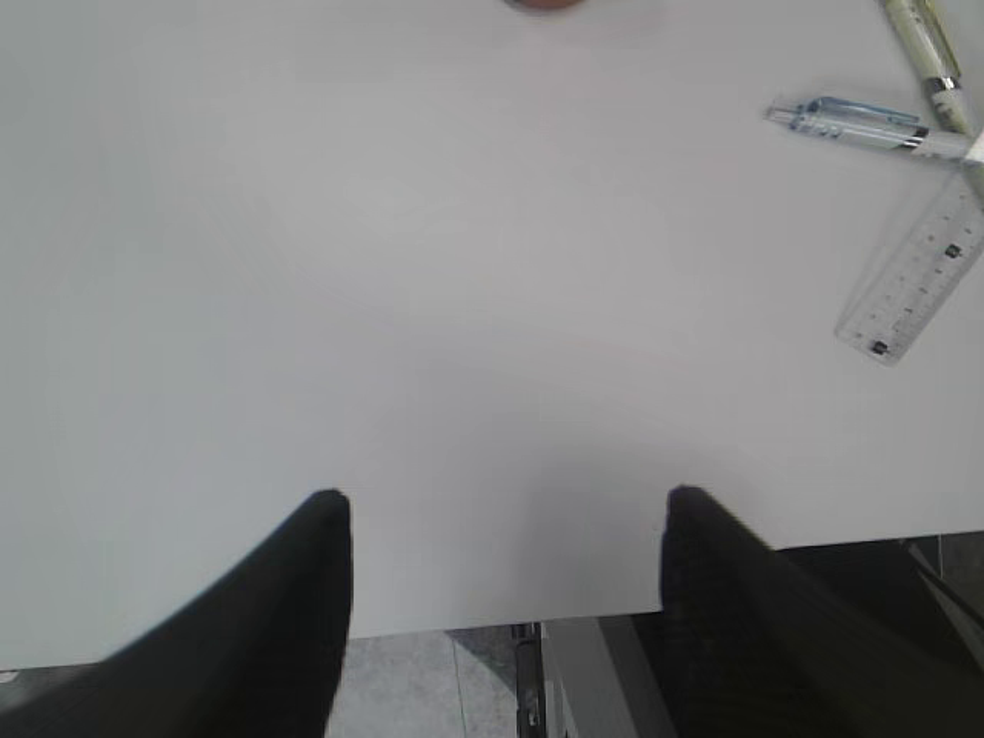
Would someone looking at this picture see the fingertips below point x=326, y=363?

yes

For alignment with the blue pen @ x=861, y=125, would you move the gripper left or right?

right

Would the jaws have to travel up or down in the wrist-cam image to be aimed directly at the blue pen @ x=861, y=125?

up

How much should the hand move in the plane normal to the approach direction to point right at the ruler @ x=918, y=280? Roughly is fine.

right 18 cm; down 2 cm

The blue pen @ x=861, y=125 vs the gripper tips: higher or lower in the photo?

higher

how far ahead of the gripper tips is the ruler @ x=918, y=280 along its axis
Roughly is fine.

22 cm

